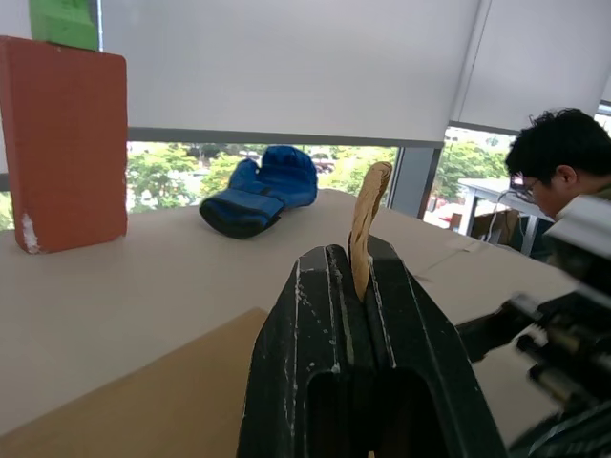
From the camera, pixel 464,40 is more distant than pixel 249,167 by 20 inches.
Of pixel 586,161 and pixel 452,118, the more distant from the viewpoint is pixel 452,118.
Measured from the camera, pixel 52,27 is 14 inches away.
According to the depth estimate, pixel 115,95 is 17 inches from the camera.
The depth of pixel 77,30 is 15 inches.
